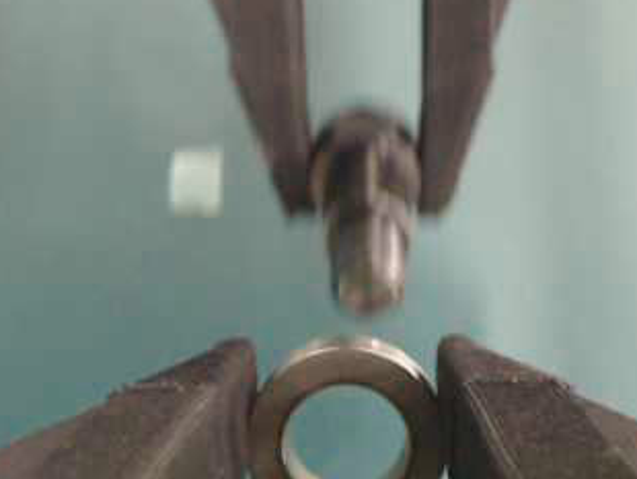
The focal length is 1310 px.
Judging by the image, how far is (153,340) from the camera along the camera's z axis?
0.261 metres

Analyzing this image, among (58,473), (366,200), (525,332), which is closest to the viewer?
(58,473)

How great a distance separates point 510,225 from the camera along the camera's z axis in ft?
0.921

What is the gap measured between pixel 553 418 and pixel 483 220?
17.2 cm

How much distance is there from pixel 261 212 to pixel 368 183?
131 millimetres

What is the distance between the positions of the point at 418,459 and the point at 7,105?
0.166 meters

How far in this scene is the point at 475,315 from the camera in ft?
0.880

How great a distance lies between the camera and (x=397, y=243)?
145mm

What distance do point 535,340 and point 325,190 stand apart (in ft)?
0.401

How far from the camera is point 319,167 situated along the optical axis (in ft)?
0.514

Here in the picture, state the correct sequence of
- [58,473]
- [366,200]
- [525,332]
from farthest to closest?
1. [525,332]
2. [366,200]
3. [58,473]

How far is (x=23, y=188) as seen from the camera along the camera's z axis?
0.915ft

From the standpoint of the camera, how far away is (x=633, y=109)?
29.9 cm

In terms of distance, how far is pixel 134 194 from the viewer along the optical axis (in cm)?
27.9

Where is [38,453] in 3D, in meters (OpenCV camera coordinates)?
(-0.022, 0.016, 0.101)

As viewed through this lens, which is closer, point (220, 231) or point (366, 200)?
point (366, 200)

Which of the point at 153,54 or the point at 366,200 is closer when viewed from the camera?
the point at 366,200

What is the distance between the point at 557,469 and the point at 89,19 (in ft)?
0.758

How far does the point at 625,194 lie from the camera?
0.940 ft

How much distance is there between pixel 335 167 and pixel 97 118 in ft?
0.478

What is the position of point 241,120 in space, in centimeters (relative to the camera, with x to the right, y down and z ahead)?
(-1.7, -2.6, 29.2)

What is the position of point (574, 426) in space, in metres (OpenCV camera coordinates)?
(0.021, 0.016, 0.108)

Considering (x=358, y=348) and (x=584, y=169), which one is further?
(x=584, y=169)
